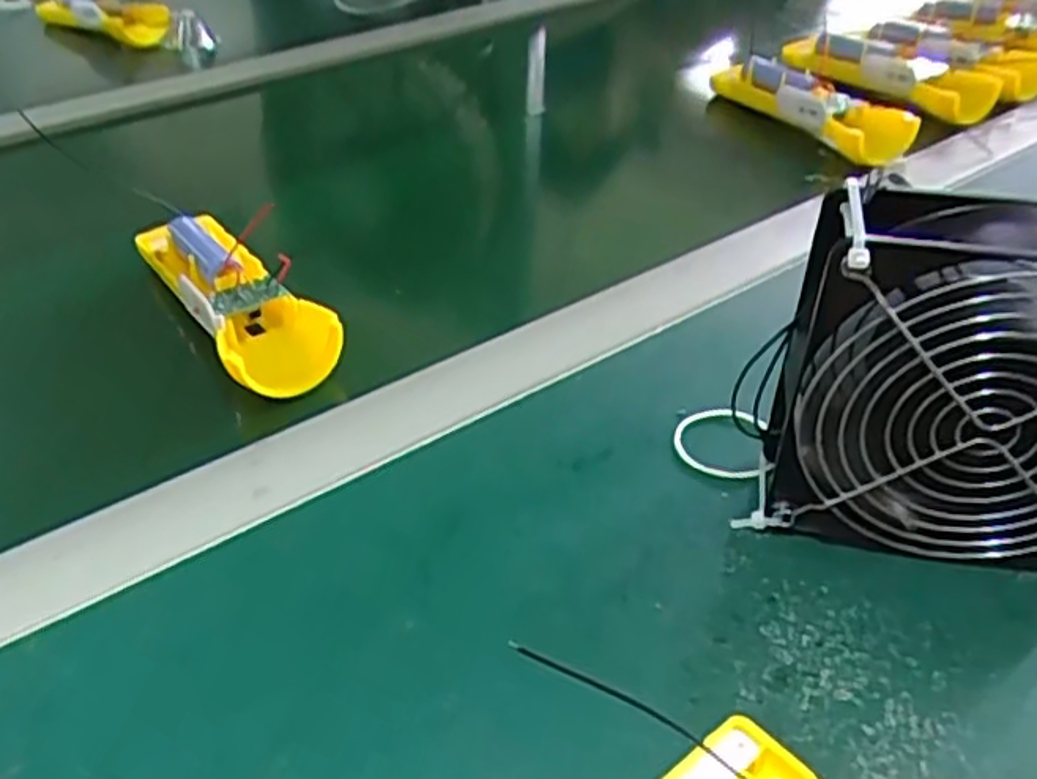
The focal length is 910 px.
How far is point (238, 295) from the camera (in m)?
0.44
